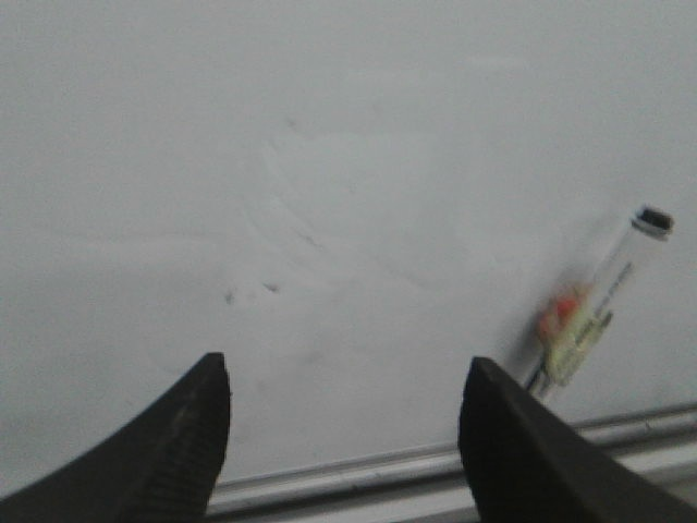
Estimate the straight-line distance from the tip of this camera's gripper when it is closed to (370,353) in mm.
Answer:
138

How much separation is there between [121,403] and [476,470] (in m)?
0.177

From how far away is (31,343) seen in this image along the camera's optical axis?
0.675ft

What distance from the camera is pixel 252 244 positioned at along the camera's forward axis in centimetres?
20.9

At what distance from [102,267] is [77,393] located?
6.1cm

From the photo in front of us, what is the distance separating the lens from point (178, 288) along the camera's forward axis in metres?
0.210

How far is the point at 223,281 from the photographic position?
0.701 ft

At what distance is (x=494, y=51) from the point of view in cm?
19.8

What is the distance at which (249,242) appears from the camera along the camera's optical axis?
0.685ft

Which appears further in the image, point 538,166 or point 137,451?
point 538,166

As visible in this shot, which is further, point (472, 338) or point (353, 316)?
point (472, 338)

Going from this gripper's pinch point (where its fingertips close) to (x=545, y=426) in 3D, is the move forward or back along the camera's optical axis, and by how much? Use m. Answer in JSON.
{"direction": "back", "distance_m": 0.031}

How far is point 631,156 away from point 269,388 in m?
0.190

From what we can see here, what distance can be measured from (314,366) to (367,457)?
7.6 centimetres

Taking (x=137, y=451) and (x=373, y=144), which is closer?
(x=137, y=451)

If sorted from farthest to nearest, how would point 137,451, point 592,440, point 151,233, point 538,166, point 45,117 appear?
point 592,440 → point 538,166 → point 151,233 → point 45,117 → point 137,451

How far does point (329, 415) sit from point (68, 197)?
0.512 feet

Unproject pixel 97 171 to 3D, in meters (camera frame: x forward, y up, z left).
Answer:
(0.182, 0.023, 0.085)

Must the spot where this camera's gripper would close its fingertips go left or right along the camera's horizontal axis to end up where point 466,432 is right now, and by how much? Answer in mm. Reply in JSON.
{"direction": "right", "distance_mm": 24}

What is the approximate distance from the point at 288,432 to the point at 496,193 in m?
0.151

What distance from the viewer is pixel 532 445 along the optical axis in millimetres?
80

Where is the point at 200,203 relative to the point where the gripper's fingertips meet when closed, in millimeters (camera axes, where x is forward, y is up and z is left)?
(80, 46, 54)

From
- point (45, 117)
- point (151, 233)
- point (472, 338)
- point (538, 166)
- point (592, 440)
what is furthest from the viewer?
point (592, 440)

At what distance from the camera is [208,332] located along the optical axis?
0.734ft

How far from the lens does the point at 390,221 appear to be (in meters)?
0.220

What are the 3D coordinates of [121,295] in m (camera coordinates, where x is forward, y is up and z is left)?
(0.206, -0.021, 0.087)

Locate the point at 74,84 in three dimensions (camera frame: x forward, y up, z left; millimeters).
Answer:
(169, 48, 86)
